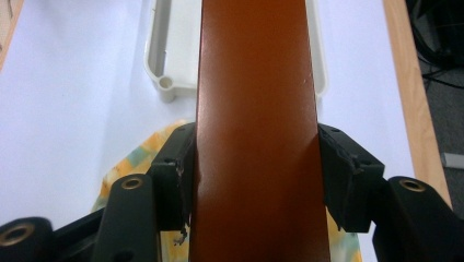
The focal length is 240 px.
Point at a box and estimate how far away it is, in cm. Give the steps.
Location: (254, 109)
Edges: (197, 131), (317, 131)
Apparent span = 317 - 197 = 120 px
Real span ≈ 4.8 cm
Depth = focal length · real span / apparent span = 240 · 4.8 / 120 = 9.6 cm
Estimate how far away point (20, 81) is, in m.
0.239
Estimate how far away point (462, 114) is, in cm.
130.0
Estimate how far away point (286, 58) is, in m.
0.102
